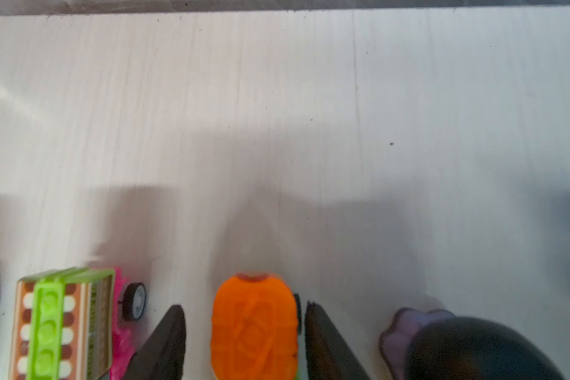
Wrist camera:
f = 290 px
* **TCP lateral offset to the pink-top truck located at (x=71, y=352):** Left 0.05 metres.
